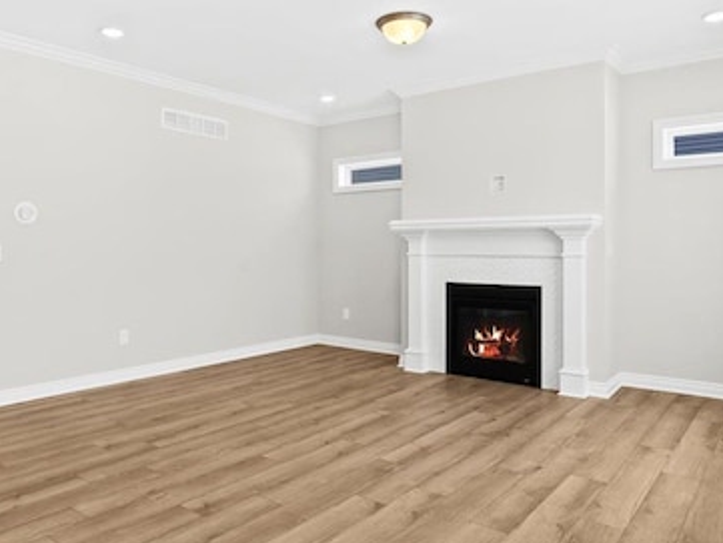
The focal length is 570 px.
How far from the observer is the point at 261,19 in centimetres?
394

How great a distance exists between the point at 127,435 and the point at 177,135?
9.95 ft

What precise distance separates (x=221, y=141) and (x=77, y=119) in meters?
1.55

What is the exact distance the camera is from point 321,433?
3702 millimetres

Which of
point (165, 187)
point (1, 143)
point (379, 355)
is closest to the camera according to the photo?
point (1, 143)

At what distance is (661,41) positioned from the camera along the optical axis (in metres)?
4.57

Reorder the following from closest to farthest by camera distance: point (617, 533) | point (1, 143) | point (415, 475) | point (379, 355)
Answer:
point (617, 533) < point (415, 475) < point (1, 143) < point (379, 355)

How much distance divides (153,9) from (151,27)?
34 cm

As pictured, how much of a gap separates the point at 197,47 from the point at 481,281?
320cm

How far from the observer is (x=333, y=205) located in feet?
23.0

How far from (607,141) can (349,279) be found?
317 cm

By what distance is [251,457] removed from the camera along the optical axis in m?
3.26

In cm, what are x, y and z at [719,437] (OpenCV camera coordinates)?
(223, 103, 386)

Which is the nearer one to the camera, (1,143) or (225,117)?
(1,143)

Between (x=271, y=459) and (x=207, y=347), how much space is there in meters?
2.76

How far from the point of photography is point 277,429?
12.3 feet

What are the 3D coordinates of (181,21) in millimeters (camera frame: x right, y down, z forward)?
(-1289, -1780, 3912)

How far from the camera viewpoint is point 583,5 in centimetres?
386

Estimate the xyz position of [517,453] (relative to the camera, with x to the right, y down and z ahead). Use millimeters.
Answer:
(884, 1045, 3453)

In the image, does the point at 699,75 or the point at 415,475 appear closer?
the point at 415,475

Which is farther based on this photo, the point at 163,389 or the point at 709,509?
the point at 163,389

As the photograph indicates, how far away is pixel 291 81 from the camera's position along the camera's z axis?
5.48 metres

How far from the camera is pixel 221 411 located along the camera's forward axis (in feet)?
13.6
